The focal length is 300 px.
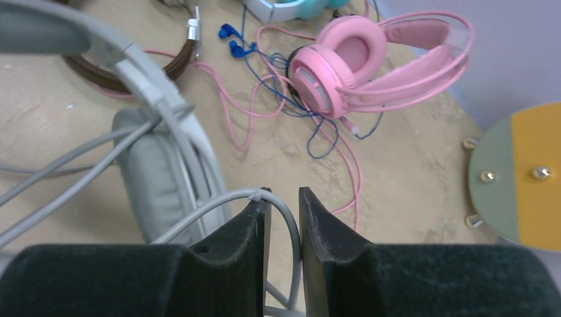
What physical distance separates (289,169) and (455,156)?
1.227 feet

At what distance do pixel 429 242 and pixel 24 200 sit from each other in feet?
1.834

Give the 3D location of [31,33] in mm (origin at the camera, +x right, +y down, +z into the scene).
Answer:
(-134, -68, 163)

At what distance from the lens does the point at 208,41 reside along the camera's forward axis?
0.401 m

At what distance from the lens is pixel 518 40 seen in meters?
0.483

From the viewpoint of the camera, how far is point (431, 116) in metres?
0.570

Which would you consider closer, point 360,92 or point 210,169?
point 210,169

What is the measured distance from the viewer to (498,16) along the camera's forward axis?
0.475 metres

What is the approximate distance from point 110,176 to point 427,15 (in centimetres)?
42.2

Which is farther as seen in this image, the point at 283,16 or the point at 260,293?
the point at 283,16

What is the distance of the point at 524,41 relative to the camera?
480 mm

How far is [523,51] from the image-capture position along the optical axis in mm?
491

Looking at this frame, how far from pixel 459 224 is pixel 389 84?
0.376m

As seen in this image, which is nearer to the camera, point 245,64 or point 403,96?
point 403,96

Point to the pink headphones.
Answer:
(355,65)

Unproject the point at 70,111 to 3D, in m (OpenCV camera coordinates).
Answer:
(-0.222, -0.049, 0.317)

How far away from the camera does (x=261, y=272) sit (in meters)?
0.116

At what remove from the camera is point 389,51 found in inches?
21.86
